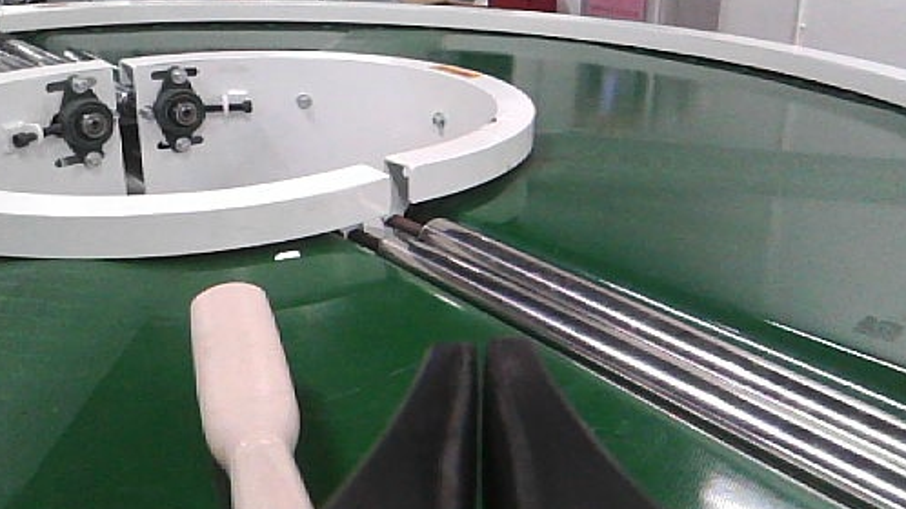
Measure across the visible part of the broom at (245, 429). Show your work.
Physical size ≈ 3.5 cm
Endpoints: (206, 438), (298, 417)
Size in pixels = √((298 - 206)² + (438 - 417)²) = 94 px
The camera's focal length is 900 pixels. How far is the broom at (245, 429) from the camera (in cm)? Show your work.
Depth = focal length · physical size / size in pixels = 900 · 3.5 / 94 = 33.5 cm
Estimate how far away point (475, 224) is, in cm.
72.2
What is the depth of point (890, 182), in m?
0.843
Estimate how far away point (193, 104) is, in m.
1.109
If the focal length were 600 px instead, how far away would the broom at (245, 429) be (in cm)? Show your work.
Depth = focal length · physical size / size in pixels = 600 · 3.5 / 94 = 22.3 cm
